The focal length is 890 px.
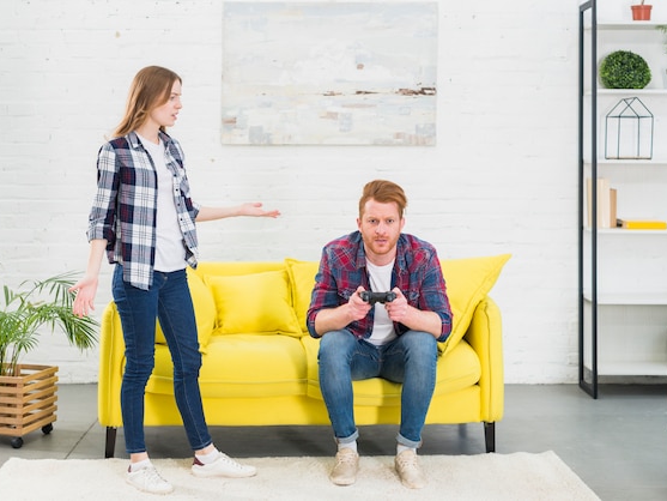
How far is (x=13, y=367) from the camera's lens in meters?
3.75

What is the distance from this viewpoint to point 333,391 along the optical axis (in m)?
3.13

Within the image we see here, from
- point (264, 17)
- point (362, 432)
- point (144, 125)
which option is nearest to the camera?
point (144, 125)

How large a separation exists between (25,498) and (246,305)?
4.10ft

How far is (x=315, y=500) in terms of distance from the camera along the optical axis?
2.92 m

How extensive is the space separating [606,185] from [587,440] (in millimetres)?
1419

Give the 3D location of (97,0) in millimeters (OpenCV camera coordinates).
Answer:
(-1222, -1294, 4609)

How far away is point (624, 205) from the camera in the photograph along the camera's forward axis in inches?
186

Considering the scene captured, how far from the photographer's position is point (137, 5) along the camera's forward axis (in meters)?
4.62

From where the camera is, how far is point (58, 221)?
15.4 feet

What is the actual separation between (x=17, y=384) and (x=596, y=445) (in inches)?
93.5

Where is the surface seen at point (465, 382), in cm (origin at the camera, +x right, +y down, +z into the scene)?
(50, 51, 338)

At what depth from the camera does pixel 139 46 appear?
15.2ft

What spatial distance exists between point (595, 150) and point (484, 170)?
60 cm

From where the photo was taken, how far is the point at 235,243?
470 cm

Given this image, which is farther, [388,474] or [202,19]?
[202,19]

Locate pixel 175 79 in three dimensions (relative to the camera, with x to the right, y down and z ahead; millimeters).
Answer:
(-532, -575, 2993)

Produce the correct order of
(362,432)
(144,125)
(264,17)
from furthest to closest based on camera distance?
(264,17), (362,432), (144,125)

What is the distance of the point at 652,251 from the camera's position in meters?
4.77

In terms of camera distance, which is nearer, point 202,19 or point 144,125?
point 144,125

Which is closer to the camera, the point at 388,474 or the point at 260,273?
the point at 388,474

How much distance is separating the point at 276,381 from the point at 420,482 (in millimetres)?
676

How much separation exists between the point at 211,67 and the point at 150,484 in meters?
2.40
